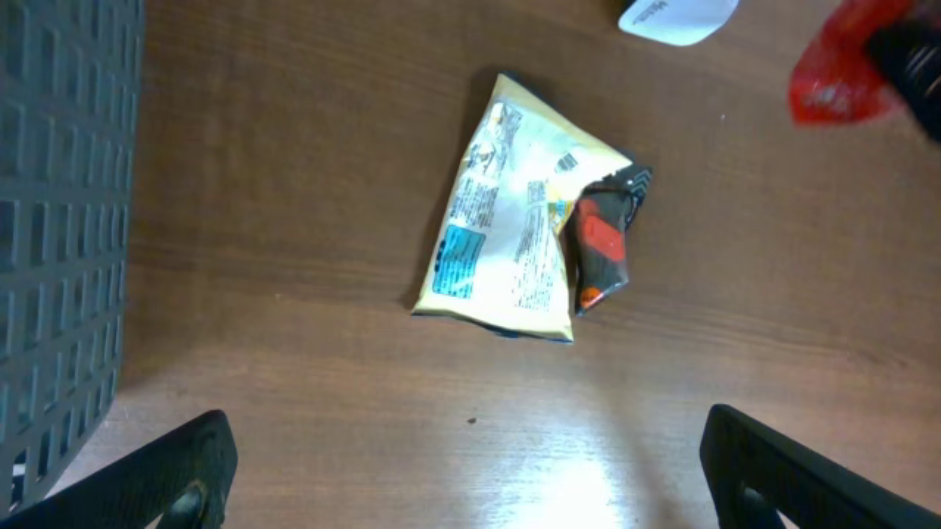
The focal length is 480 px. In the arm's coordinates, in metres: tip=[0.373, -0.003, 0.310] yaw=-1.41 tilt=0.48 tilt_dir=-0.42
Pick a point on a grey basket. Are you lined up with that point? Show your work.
Grey basket: at (69, 38)
Going straight down, the gripper lands at: (367, 281)
Offset right in the image: about -0.146 m
Offset up in the image: about 0.130 m
Image right, in the arm's axes = (cos(yaw), sin(yaw)) = (cos(-1.41), sin(-1.41)) = (0.160, -0.987)
Image up, in the arm's axes = (-sin(yaw), cos(yaw)) = (0.987, 0.160)
Move = offset right * image right + offset up * image up = -0.146 * (0.160, -0.987) + 0.130 * (0.987, 0.160) = (0.105, 0.165) m
Target = tip + move = (0.373, -0.003) + (0.105, 0.165) = (0.478, 0.162) m
Length of the move = sqrt(0.105^2 + 0.165^2) = 0.196 m
Lined up (within 0.02 m)? 0.196 >= 0.02, so no
